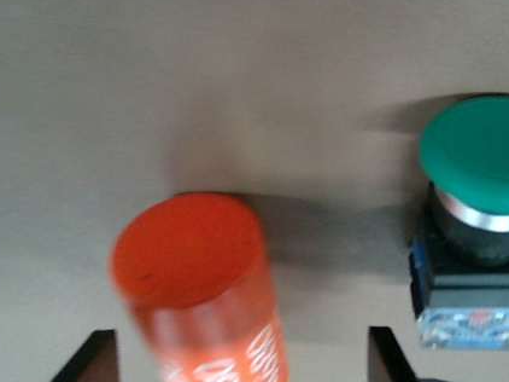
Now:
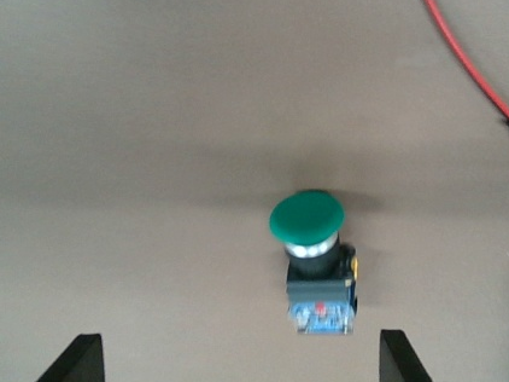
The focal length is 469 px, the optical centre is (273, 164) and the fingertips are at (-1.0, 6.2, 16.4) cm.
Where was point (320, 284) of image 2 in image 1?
[497, 279]
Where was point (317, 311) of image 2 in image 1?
[474, 318]
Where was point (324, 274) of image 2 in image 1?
[507, 261]
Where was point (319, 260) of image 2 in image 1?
out of view
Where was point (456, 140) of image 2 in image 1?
out of view
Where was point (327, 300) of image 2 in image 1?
[499, 304]
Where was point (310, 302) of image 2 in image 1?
[468, 307]
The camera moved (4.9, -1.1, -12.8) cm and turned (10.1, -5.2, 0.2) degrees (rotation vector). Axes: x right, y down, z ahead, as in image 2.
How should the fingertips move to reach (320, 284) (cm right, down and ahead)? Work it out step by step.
Match in image 1: (497, 279)
Lens distortion: small
With the camera's turn undone = (497, 279) rotated by (-10.1, 5.2, -0.2) degrees = (569, 379)
Parallax in x = 569 − 320 = 249 px
Pixels from centre = 569 − 273 = 296 px
Depth = (focal length × move right − pixels from centre × move ahead) ÷ parallax = (469 × 4.9 − 296 × (-12.8)) ÷ 249 = (2298.1 − (-3788.8)) ÷ 249 = 6086.9 ÷ 249 = 24.4 cm
Right of the camera = (x − centre x) × depth ÷ focal length = (320 − 273) × 24.4 ÷ 469 = 2.4 cm
Down from the camera = (y − centre y) × depth ÷ focal length = (284 − 164) × 24.4 ÷ 469 = 6.2 cm
From the fingertips = (right, down, depth) − fingertips = (2.4, 6.2, 24.4) − (-1.0, 6.2, 16.4) = (3.4, 0.0, 8.0) cm
Between the fingers? no
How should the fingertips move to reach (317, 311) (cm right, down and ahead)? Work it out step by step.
Match in image 1: (474, 318)
Lens distortion: small
With the camera's turn undone = (474, 318) rotated by (-10.1, 5.2, -0.2) degrees = (547, 426)
Parallax in x = 547 − 317 = 230 px
Pixels from centre = 547 − 273 = 274 px
Depth = (focal length × move right − pixels from centre × move ahead) ÷ parallax = (469 × 4.9 − 274 × (-12.8)) ÷ 230 = (2298.1 − (-3507.2)) ÷ 230 = 5805.3 ÷ 230 = 25.2 cm
Right of the camera = (x − centre x) × depth ÷ focal length = (317 − 273) × 25.2 ÷ 469 = 2.4 cm
Down from the camera = (y − centre y) × depth ÷ focal length = (311 − 164) × 25.2 ÷ 469 = 7.9 cm
From the fingertips = (right, down, depth) − fingertips = (2.4, 7.9, 25.2) − (-1.0, 6.2, 16.4) = (3.4, 1.7, 8.8) cm
Between the fingers? no
